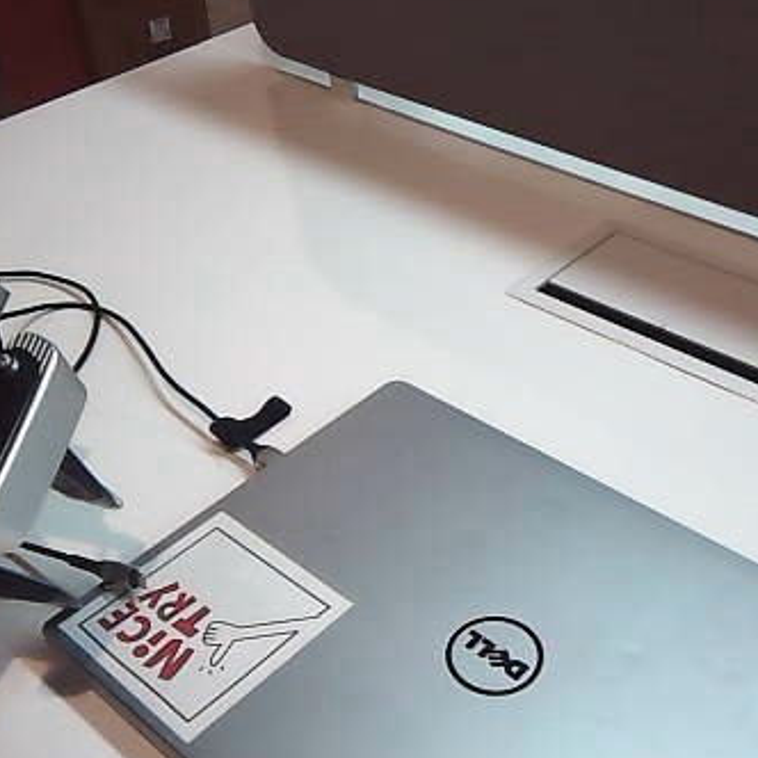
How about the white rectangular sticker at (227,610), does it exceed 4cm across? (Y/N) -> Y
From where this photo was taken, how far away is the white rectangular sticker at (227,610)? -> 0.453m.
